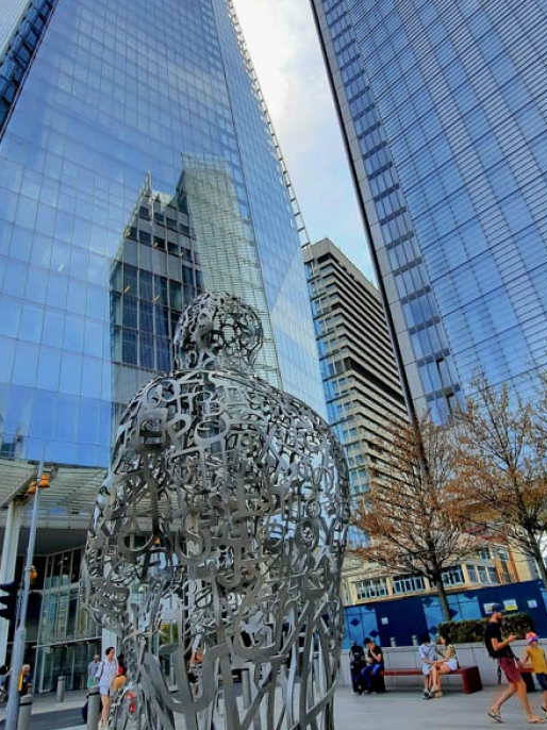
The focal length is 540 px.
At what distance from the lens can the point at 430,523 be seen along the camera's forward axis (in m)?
17.2

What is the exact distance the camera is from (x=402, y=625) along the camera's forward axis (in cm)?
1710

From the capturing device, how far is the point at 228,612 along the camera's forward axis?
134 inches

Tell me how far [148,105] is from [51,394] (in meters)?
24.1

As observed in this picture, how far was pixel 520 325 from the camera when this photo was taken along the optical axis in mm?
28606

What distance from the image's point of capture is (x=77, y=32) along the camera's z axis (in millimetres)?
35788

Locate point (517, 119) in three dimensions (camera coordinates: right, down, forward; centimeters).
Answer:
(1518, -1521, 3253)

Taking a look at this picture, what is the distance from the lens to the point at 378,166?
4407 cm

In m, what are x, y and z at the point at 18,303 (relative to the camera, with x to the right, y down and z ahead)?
(-12.01, -2.89, 25.69)

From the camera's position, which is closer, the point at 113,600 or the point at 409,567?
the point at 113,600

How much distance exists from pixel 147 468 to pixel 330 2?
6591 centimetres

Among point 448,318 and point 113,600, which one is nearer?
point 113,600

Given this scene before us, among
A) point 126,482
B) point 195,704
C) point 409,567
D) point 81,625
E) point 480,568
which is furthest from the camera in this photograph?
point 480,568

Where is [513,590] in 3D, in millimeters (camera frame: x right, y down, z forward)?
(6951, 6508, 15377)

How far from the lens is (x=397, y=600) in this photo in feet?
57.1

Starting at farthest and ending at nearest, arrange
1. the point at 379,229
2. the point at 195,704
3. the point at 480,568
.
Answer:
the point at 480,568 → the point at 379,229 → the point at 195,704

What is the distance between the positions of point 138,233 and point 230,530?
3330 cm

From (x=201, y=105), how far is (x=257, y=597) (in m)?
47.4

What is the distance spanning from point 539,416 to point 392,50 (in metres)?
37.8

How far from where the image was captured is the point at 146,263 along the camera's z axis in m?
33.9

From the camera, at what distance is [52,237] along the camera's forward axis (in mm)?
28323

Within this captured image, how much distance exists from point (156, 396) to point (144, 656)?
168 centimetres

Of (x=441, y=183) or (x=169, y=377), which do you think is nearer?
(x=169, y=377)
